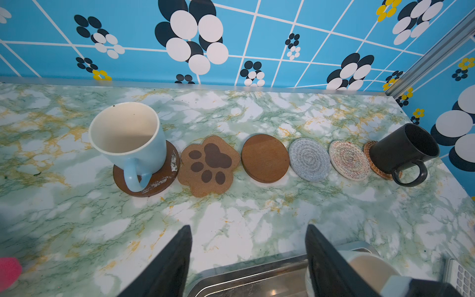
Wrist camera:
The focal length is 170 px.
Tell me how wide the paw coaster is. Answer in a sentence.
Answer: Measured across, the paw coaster comes to 4.9in.
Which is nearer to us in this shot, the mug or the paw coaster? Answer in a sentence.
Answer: Of the mug and the paw coaster, the shallower in depth is the mug.
